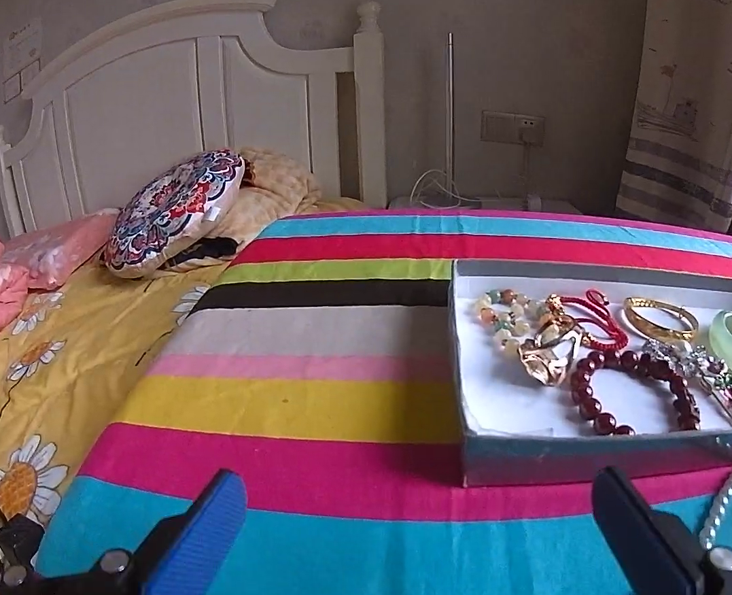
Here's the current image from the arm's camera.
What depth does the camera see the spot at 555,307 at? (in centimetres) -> About 25.9 cm
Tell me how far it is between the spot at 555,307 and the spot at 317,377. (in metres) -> About 0.161 m
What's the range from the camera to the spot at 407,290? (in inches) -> About 12.6 in
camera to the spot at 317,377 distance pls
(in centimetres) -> About 23.5 cm
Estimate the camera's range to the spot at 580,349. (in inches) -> About 9.1 in
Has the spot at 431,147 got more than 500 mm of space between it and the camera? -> Yep
